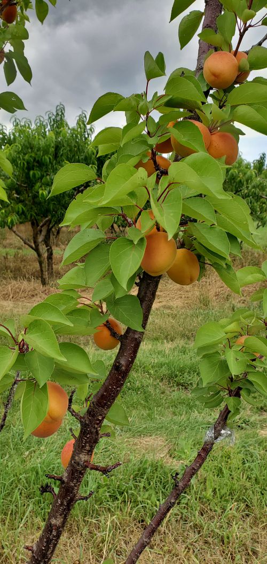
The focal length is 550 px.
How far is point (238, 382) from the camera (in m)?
0.80
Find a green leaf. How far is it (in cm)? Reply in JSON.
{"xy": [33, 406], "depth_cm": 50.2}
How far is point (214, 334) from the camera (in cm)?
70.4
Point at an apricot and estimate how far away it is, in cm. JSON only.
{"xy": [53, 411], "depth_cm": 58.0}
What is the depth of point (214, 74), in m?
0.53
